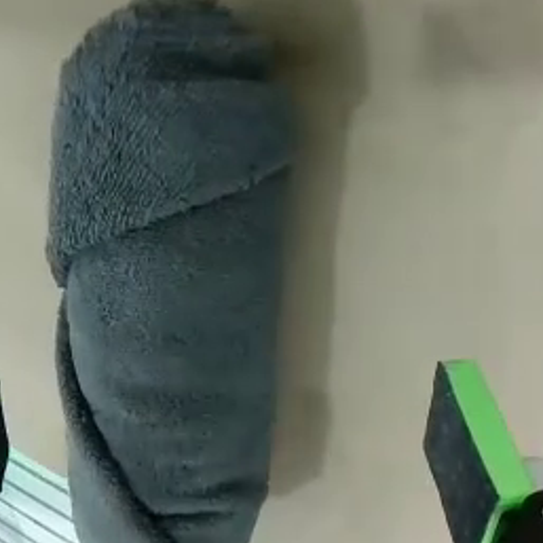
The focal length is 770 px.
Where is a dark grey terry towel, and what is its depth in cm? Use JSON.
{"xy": [174, 119], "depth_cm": 20.8}
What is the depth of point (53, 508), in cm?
63.7
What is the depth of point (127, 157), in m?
0.210
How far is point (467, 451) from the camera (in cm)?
11.5
